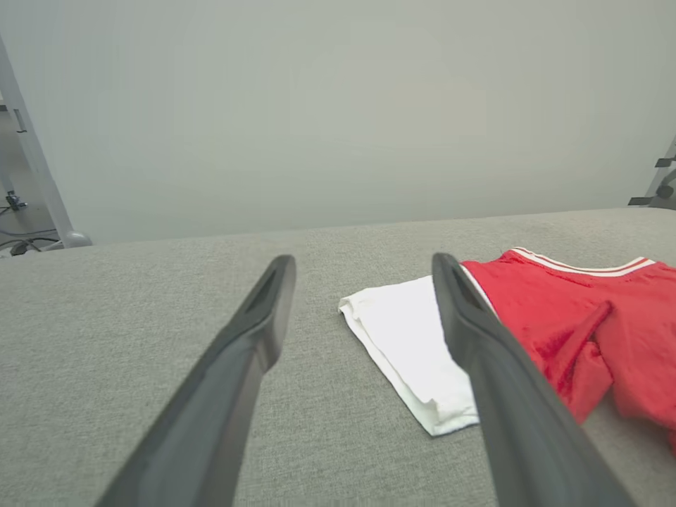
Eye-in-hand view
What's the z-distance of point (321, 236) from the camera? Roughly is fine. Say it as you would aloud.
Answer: Thirty-eight centimetres.
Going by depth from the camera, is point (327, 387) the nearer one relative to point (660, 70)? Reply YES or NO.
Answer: YES.
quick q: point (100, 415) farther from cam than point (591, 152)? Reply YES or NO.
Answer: NO.
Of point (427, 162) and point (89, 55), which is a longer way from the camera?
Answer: Point (427, 162).
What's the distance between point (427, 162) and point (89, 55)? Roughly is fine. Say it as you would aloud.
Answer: Fifty-one centimetres.
